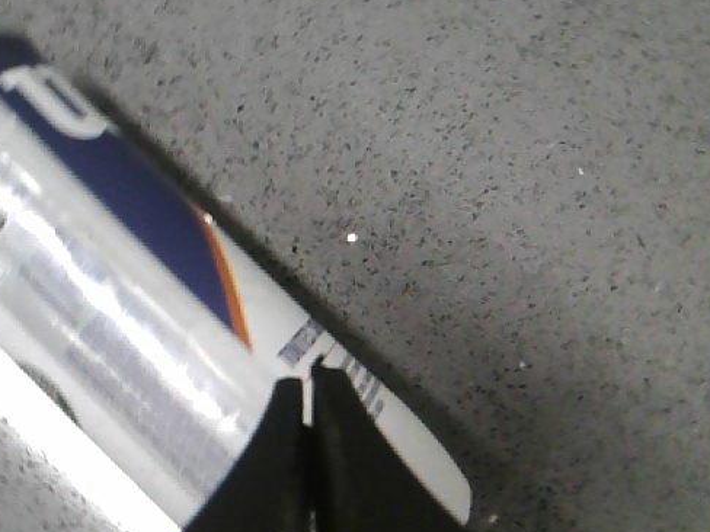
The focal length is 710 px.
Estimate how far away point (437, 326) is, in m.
0.279
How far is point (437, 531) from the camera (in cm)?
7.1
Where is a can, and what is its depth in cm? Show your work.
Position in the image: (111, 285)
Edge pixels: (64, 408), (229, 239)
Size in the image = sqrt((229 - 64)**2 + (408 - 239)**2) = 236 px
Real size ~ 7.0 cm
Distance = focal length * real size / size in the image = 710 * 7.0 / 236 = 21.1 cm
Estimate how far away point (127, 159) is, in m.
0.223
